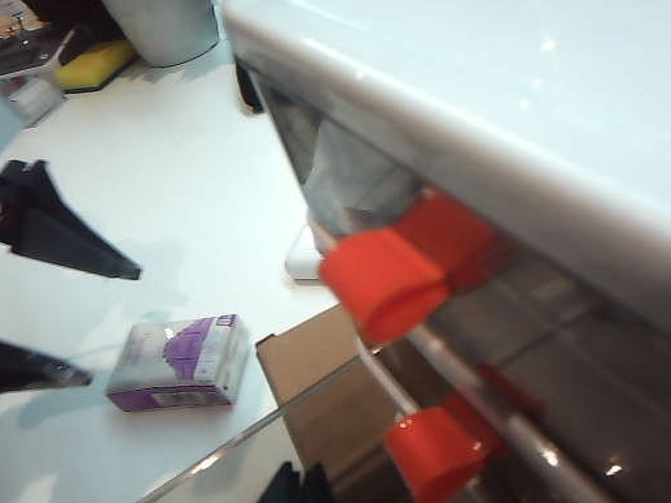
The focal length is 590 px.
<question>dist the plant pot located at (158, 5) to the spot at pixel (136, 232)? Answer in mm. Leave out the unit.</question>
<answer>395</answer>
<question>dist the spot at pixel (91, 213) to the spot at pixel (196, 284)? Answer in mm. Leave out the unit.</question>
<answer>199</answer>
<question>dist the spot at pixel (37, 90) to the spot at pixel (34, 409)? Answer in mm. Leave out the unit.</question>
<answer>574</answer>
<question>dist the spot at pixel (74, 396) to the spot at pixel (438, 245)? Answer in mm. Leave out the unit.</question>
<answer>388</answer>
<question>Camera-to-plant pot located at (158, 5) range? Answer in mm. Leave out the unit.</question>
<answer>795</answer>
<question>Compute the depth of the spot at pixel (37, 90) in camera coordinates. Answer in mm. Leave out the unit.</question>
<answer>834</answer>
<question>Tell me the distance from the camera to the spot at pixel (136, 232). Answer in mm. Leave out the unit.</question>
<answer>548</answer>
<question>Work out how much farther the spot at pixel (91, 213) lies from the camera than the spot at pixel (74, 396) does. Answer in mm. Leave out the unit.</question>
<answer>191</answer>
